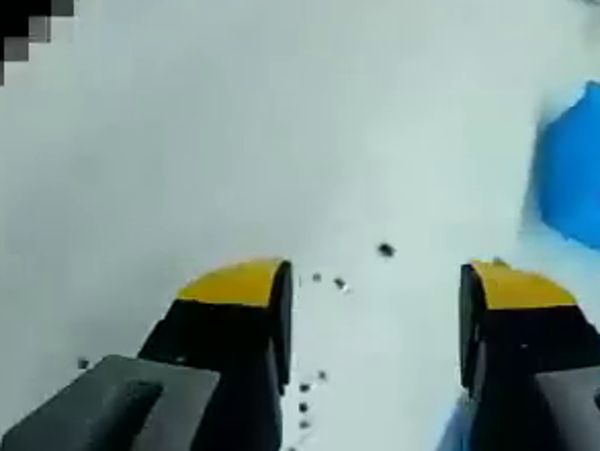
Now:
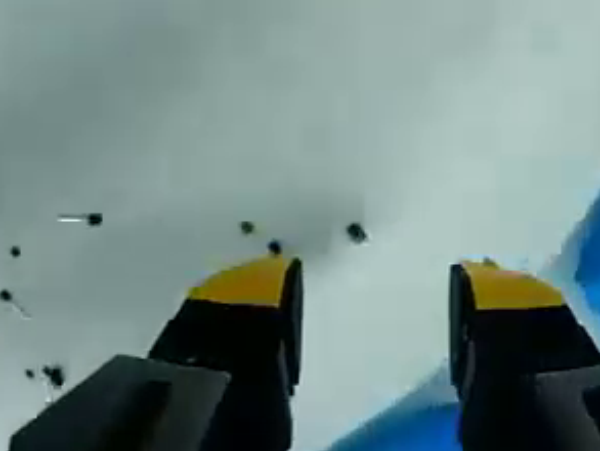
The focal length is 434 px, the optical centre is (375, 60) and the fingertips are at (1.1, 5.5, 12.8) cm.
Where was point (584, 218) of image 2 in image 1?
[529, 183]
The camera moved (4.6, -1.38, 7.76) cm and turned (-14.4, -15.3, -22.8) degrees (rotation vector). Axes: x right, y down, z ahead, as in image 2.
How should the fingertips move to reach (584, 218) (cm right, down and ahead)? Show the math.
Match in image 1: (529, 183)
Lens distortion: too large to triangulate
Depth ≈ 20.8 cm
Right of the camera ≈ 11.6 cm
Down from the camera ≈ 8.7 cm
Offset = (right, down, depth) - fingertips = (11.6, 8.7, 20.8) - (1.1, 5.5, 12.8) = (10.5, 3.2, 8.0) cm
Between the fingers? no
